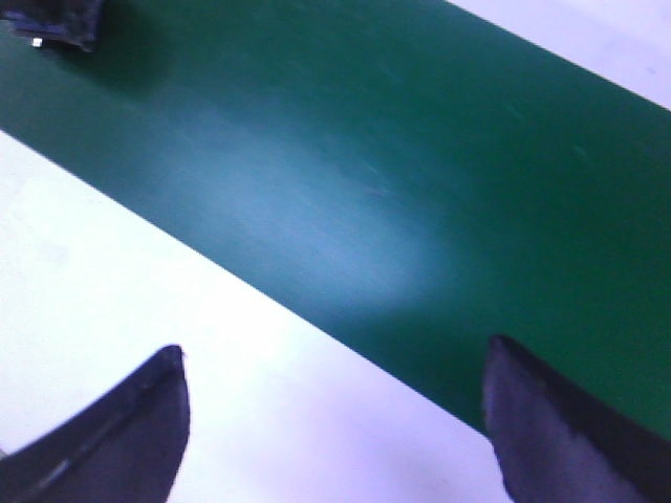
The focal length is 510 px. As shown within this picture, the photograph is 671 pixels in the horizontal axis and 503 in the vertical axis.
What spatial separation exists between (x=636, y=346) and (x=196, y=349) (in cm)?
20.8

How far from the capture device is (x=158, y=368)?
0.10m

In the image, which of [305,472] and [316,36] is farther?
[305,472]

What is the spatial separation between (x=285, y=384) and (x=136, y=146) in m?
0.14

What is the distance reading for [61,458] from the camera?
0.239 feet

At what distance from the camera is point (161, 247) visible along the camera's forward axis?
29.4cm

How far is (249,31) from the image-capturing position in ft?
0.76

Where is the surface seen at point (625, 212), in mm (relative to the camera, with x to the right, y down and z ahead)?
(115, -11, 205)

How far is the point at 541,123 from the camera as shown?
0.698 feet

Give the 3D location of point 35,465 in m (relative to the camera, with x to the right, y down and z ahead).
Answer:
(-0.041, 0.031, 0.071)

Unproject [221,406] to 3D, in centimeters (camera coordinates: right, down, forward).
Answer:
(-5.9, 8.8, 27.6)

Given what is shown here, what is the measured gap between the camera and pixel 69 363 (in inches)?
11.33

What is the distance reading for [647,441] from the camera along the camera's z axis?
75mm

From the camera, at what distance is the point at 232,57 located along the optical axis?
229 mm

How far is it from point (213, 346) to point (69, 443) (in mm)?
208

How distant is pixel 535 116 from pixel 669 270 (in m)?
0.08

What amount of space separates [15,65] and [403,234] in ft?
0.65

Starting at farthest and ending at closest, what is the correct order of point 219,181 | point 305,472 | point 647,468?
point 305,472 → point 219,181 → point 647,468

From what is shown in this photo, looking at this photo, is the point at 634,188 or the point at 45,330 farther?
the point at 45,330

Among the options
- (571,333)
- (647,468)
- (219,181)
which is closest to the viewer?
(647,468)

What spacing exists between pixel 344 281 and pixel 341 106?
75 millimetres

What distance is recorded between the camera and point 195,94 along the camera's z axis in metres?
0.23

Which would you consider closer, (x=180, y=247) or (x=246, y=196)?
(x=246, y=196)
